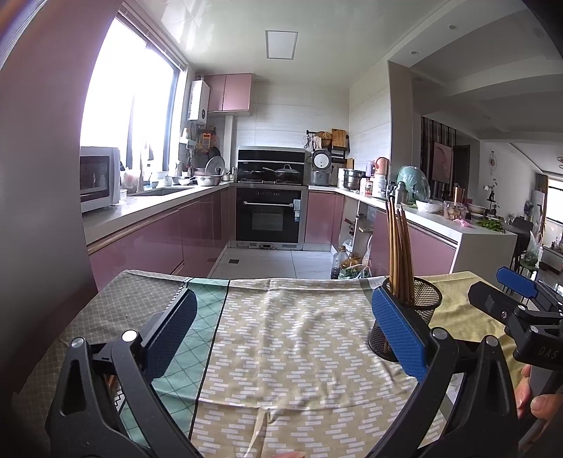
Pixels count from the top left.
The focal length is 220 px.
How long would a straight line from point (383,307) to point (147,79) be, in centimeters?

Around 229 centimeters.

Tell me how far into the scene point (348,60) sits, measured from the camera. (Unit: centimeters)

181 centimeters from the camera.

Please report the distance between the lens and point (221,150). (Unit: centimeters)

The depth is 279 centimeters.

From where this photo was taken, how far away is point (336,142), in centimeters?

The depth is 284 centimeters.

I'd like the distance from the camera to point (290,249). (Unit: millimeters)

2659 millimeters from the camera.

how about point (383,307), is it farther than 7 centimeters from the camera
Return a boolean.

true

